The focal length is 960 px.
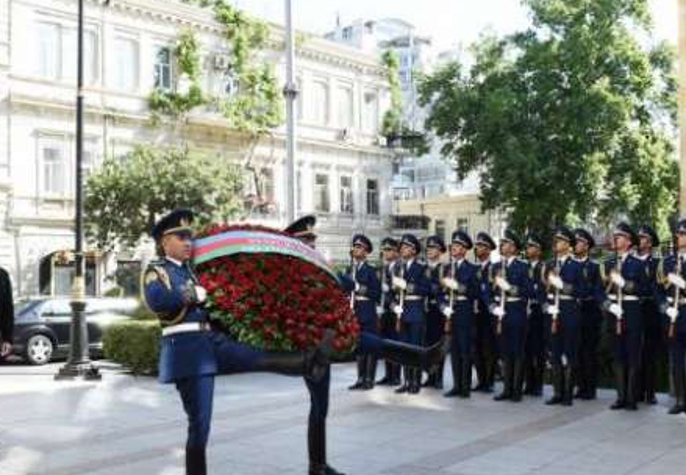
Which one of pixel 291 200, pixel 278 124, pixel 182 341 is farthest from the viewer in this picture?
pixel 278 124

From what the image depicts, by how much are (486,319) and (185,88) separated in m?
32.6

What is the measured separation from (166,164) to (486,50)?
44.3 ft

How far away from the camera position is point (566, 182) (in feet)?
117

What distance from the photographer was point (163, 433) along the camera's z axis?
997 cm

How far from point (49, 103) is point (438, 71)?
610 inches

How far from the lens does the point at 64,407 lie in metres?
12.1

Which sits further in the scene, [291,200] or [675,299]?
[291,200]

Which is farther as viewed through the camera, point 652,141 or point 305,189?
point 305,189

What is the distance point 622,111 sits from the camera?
35.0m

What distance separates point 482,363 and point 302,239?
5450mm

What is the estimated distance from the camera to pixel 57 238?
3853 centimetres

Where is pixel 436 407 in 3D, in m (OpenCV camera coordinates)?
(1.11, 2.01, 11.36)

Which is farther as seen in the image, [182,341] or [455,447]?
[455,447]

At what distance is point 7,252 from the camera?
120 ft

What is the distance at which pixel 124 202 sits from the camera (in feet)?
118

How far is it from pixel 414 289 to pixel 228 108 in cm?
3230

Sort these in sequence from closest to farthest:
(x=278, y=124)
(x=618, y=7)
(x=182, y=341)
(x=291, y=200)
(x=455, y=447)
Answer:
(x=182, y=341), (x=455, y=447), (x=291, y=200), (x=618, y=7), (x=278, y=124)

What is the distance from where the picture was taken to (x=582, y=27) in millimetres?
35882

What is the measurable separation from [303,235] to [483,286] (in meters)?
4.85

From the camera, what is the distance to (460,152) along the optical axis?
3883cm

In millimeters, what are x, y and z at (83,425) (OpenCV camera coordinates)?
(-2788, 2029, 10624)

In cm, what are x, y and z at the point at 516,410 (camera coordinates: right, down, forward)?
(198, 198, 1092)
